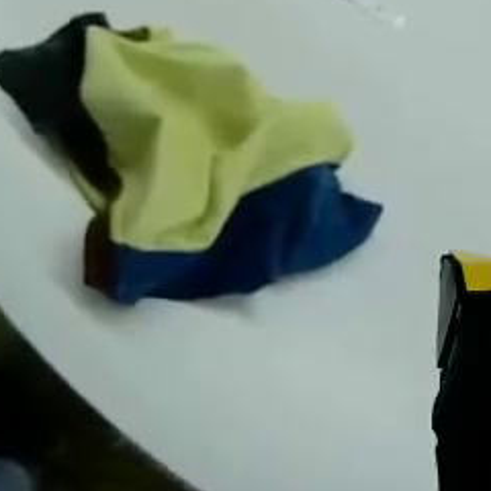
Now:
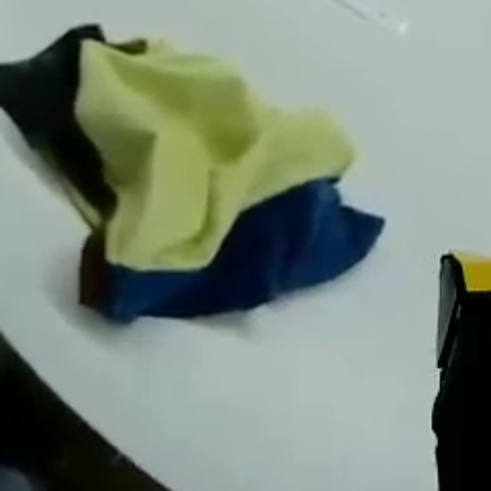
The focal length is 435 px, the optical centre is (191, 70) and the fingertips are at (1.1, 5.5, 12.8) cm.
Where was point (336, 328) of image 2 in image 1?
[336, 312]
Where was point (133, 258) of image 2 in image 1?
[137, 238]
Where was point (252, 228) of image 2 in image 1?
[254, 211]
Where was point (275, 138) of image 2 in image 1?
[275, 125]
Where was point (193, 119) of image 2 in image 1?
[196, 106]
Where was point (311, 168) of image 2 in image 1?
[311, 155]
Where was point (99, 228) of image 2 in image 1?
[103, 209]
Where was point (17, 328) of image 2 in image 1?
[20, 307]
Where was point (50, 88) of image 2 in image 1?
[55, 75]
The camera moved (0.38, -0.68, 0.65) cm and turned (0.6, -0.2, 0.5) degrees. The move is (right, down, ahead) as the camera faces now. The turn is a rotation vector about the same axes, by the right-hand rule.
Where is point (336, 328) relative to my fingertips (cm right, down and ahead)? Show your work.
Same point in image 1: (336, 312)
Lens distortion: too large to triangulate
Depth ≈ 25.5 cm
Right of the camera ≈ 10.2 cm
Down from the camera ≈ 18.2 cm
Offset = (right, down, depth) − fingertips = (10.2, 18.2, 25.5) − (1.1, 5.5, 12.8) = (9.1, 12.7, 12.7) cm
Would the fingertips close on that exact spot? no
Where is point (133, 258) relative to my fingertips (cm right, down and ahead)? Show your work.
Same point in image 1: (137, 238)
Lens distortion: too large to triangulate
Depth ≈ 22.3 cm
Right of the camera ≈ -3.2 cm
Down from the camera ≈ 10.4 cm
Offset = (right, down, depth) − fingertips = (-3.2, 10.4, 22.3) − (1.1, 5.5, 12.8) = (-4.3, 4.9, 9.5) cm
Would the fingertips close on that exact spot? no
